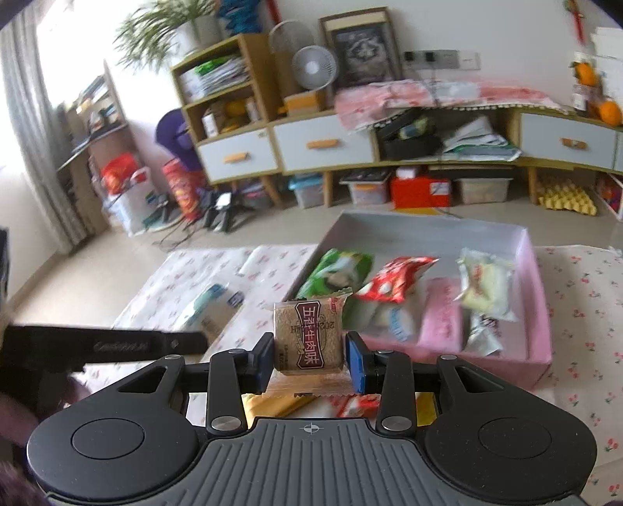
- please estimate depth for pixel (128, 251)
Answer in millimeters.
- 1483 mm
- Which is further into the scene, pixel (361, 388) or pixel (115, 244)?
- pixel (115, 244)
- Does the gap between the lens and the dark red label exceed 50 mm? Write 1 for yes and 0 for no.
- 1
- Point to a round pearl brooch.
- The camera can't see the round pearl brooch from here.
